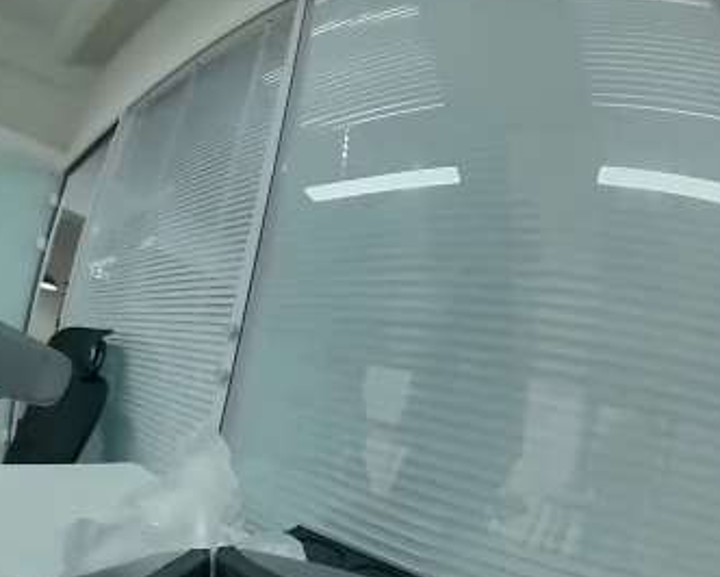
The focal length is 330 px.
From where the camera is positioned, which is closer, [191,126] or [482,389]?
[482,389]

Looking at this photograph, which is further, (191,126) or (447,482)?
(191,126)

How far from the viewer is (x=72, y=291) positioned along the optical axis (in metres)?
1.108

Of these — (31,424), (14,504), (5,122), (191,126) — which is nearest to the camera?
(14,504)

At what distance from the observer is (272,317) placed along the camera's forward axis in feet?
2.082

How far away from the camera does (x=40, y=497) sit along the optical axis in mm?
282

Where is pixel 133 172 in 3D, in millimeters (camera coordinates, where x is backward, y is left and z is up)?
(-1150, 865, 538)

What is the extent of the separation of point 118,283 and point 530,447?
1195 millimetres

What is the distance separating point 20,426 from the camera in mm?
612

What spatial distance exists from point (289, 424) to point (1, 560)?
0.495 m

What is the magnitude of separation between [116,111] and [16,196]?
3.173 feet

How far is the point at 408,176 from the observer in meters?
0.626

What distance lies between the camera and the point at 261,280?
0.677m

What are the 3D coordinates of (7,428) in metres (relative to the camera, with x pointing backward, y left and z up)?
(-1.170, 2.258, -0.805)

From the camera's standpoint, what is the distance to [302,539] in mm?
359

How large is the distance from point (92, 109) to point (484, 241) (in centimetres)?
267.5

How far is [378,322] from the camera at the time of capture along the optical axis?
552mm

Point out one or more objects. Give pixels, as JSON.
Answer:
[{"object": "tissue", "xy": [174, 502]}]
